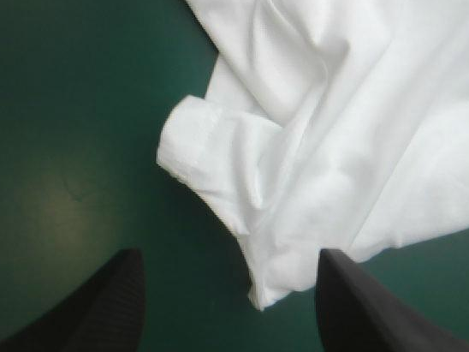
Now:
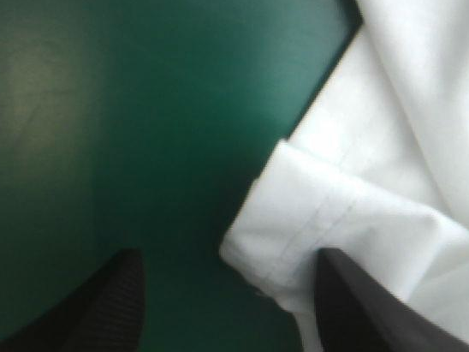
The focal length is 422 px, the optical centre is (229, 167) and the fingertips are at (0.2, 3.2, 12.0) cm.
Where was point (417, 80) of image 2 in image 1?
[238, 59]
